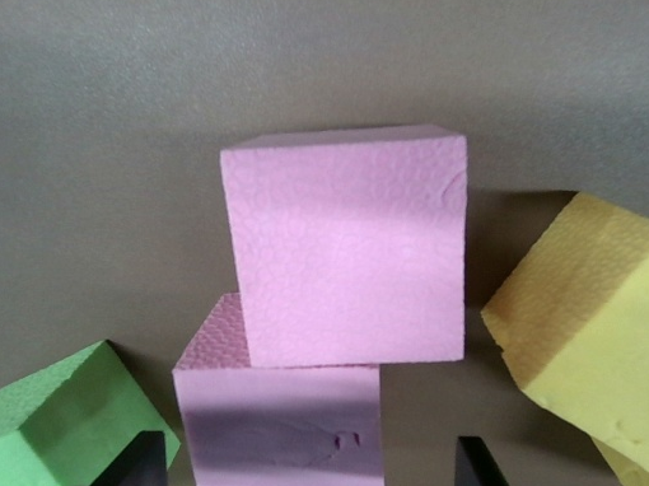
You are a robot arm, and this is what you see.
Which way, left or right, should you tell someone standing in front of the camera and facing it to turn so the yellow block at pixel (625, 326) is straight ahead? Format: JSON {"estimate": "left"}
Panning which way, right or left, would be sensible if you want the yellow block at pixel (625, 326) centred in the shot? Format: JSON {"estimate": "right"}
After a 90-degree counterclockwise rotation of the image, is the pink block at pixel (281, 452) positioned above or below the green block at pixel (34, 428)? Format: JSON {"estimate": "above"}
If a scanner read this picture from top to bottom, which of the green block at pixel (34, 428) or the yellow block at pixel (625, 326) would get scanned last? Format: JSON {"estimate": "the green block"}
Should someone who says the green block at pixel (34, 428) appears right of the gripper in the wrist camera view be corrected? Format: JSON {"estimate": "yes"}
